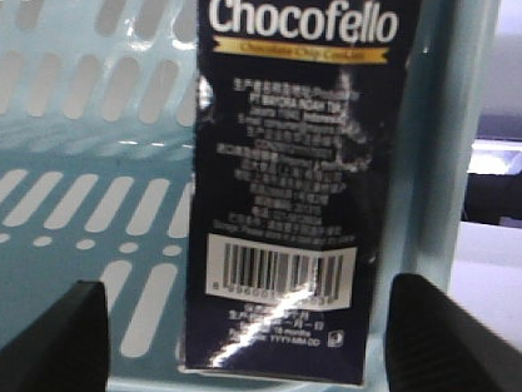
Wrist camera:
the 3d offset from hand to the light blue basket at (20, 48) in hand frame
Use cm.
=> Left: 11.1 cm, up: 1.6 cm, forward: 21.2 cm.
